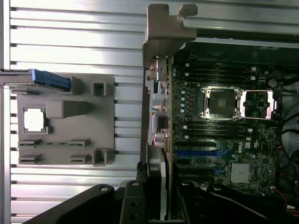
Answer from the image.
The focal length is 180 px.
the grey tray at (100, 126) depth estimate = 42.3 cm.
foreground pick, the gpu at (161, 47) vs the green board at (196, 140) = The gpu.
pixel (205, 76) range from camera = 40.8 cm.
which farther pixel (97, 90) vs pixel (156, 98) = Pixel (97, 90).
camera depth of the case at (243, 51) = 30.4 cm.
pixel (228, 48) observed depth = 28.6 cm.
